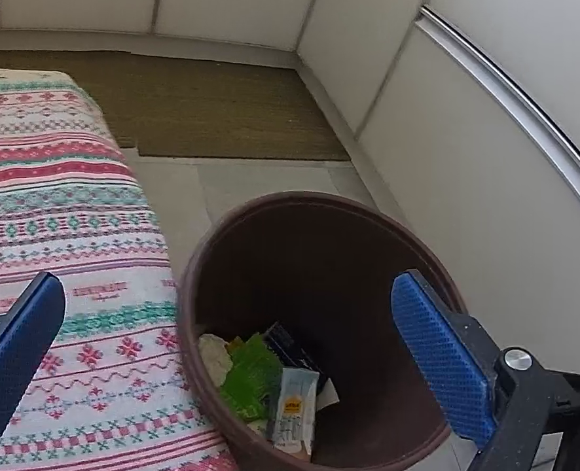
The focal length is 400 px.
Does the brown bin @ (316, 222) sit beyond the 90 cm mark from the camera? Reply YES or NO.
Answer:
NO.
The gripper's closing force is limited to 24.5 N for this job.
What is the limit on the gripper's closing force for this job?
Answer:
24.5 N
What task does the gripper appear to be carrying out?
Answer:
The gripper appears to be picking up or dropping off an item at a round container holding discarded wrappers.
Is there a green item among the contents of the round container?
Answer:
Yes, there is a green item inside the container.
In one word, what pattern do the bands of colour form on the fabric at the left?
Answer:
Stripes
